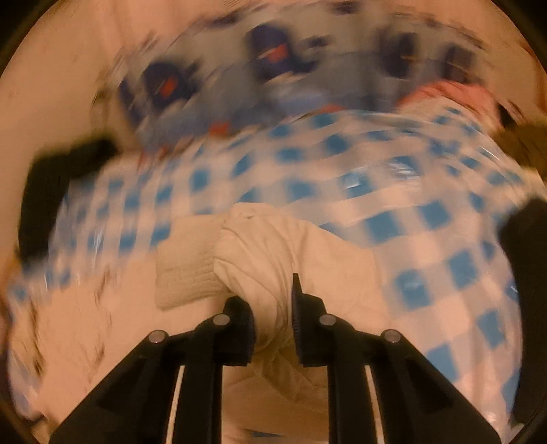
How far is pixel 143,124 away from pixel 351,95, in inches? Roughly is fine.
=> about 30 inches
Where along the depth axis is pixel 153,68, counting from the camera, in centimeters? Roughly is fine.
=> about 49 centimeters
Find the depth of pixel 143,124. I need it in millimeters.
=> about 597 millimeters
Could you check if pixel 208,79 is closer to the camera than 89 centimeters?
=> yes
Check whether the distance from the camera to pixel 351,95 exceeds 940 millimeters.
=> no
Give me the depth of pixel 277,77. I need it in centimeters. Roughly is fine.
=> about 51 centimeters
